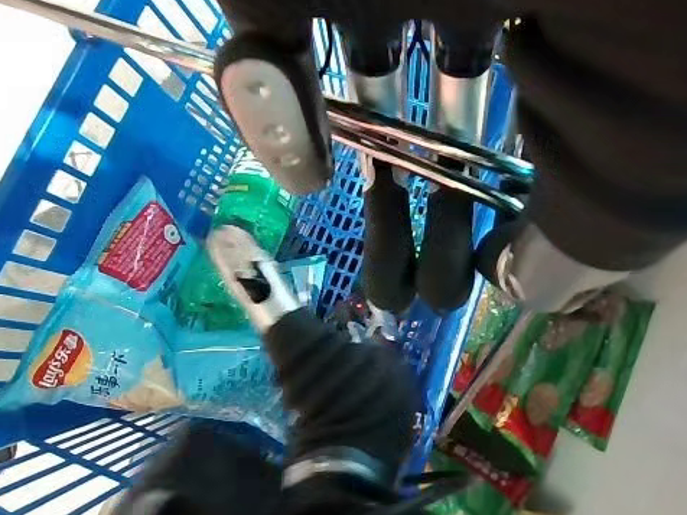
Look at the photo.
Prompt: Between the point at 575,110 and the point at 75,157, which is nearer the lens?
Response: the point at 575,110

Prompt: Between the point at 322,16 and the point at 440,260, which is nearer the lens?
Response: the point at 322,16

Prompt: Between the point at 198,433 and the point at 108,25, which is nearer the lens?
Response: the point at 108,25

